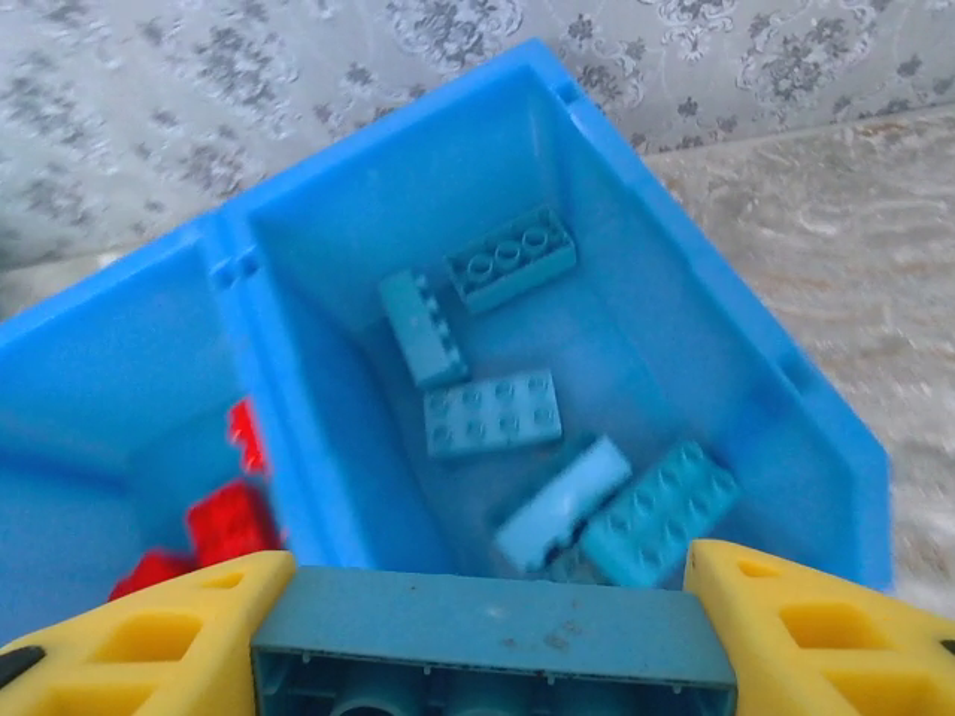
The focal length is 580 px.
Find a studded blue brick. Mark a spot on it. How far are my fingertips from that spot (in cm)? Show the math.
Where the fingertips would meet: pixel (486, 579), depth ≈ 9.3 cm
Studded blue brick: pixel (637, 537), depth ≈ 22.4 cm
Ahead = object depth − fingertip depth = 22.4 − 9.3 = 13.1 cm
Right of the fingertips ≈ 6.0 cm
Down from the fingertips ≈ 3.4 cm
Distance = √(ahead² + right² + down²) = √(13.1² + 6.0² + 3.4²) = 14.8 cm
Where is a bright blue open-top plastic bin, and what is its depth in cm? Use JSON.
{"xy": [254, 302], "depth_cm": 21.8}
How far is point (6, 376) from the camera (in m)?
0.25
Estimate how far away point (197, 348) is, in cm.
28.7
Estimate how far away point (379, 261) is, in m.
0.29
